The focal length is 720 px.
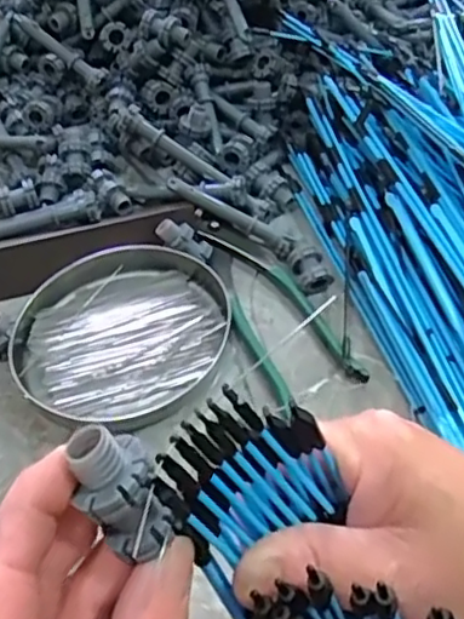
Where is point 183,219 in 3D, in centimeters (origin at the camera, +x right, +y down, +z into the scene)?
(-3.4, -6.3, 50.3)

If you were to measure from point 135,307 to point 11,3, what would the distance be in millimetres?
306

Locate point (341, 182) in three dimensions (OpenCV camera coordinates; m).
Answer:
(0.079, -0.092, 0.516)

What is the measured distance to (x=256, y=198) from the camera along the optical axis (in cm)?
53.2

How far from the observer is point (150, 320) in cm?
48.1

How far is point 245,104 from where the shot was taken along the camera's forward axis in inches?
22.20

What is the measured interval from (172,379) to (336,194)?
0.587 feet

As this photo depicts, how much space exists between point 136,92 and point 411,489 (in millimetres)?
415

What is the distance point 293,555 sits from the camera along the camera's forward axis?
233 mm

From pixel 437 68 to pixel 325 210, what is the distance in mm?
139

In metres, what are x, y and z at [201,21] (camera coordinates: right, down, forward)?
(-0.025, -0.242, 0.581)

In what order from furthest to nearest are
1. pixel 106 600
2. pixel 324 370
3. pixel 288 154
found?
1. pixel 288 154
2. pixel 324 370
3. pixel 106 600

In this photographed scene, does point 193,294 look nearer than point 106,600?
No

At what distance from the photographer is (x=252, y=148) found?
1.762ft

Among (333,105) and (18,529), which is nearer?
(18,529)

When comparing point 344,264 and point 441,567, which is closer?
point 441,567

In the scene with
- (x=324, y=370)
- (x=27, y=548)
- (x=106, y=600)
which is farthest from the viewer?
(x=324, y=370)

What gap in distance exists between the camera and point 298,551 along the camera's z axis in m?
0.234

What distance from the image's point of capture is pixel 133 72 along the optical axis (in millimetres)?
552

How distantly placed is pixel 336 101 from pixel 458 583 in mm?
369

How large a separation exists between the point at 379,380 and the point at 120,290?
18.0cm

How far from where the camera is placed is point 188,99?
1.771 feet

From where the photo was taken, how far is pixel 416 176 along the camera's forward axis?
48.4 cm
